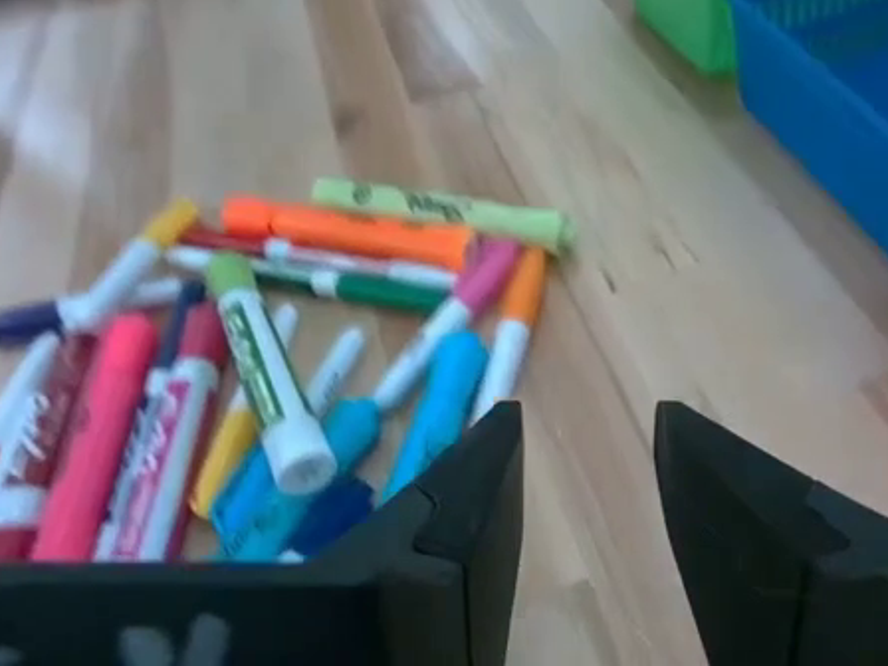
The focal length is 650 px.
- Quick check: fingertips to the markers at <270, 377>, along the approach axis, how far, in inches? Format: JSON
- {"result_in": 3.8}
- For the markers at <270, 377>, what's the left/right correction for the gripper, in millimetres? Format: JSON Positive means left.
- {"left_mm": 97}
